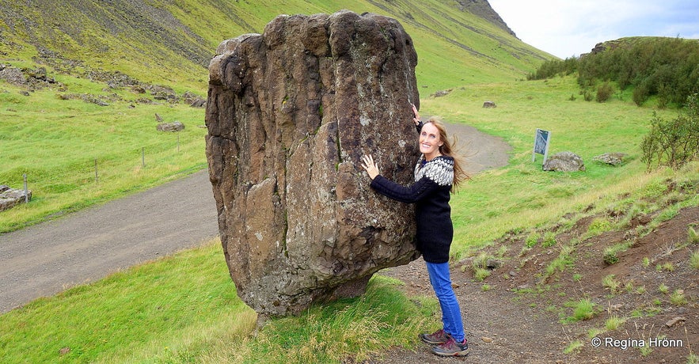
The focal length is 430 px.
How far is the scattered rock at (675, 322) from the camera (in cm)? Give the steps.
Edge pixels: (663, 325), (685, 317)
True span ≈ 36.6 cm
Span in pixels = √((685 − 663)² + (325 − 317)²) = 23 px
Distance = focal length × true span ÷ span in pixels = 430 × 36.6 ÷ 23 = 684.3 cm
